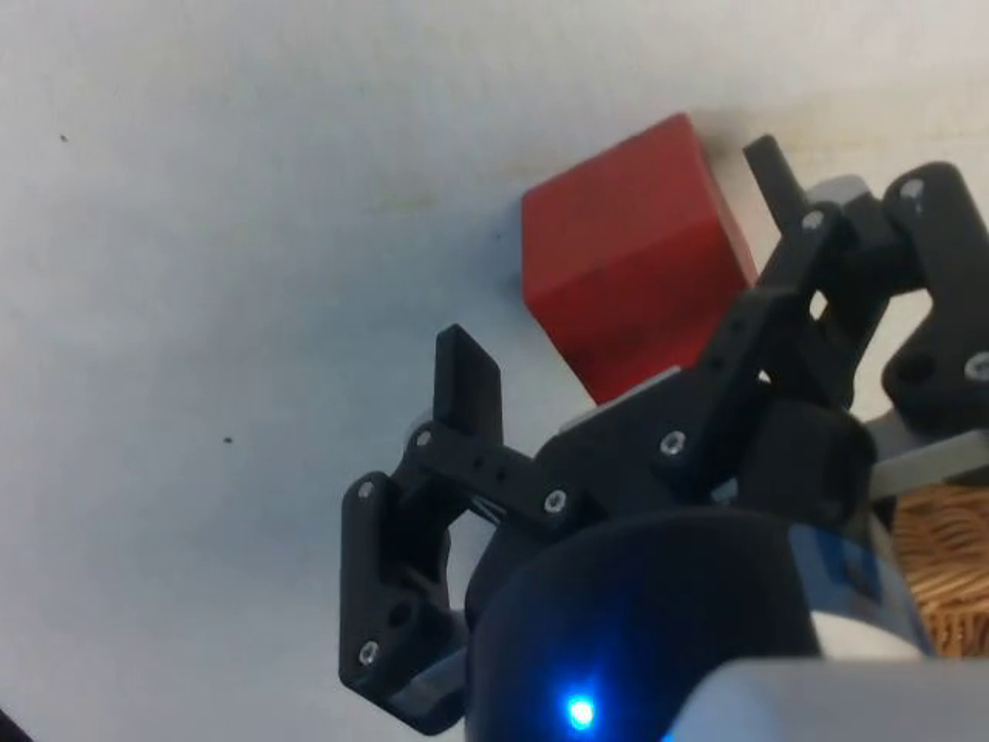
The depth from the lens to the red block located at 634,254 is 0.21 m.
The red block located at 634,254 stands 0.05 m high.
